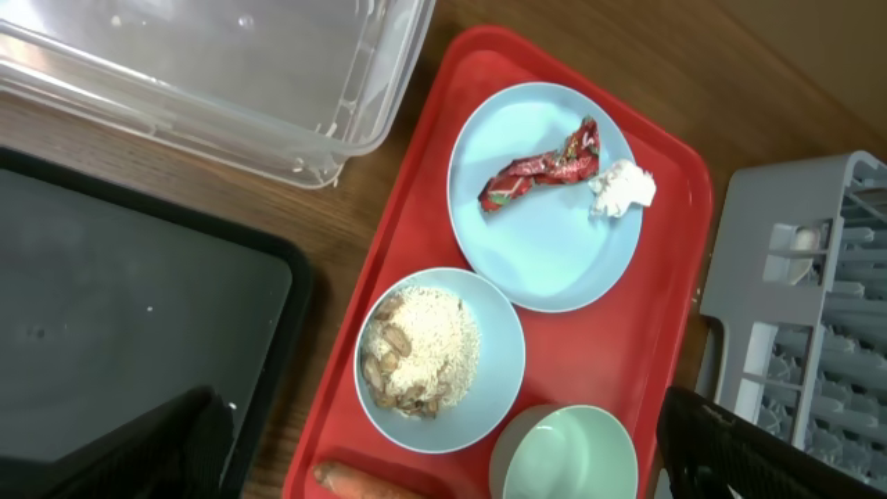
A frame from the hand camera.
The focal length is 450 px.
the red tray at (604,347) separation from fingertips ... 33.8 centimetres
the black tray at (155,295) separation from fingertips ... 24.8 centimetres
the plate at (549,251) separation from fingertips ... 29.7 centimetres
the carrot separation from fingertips ... 23.6 centimetres
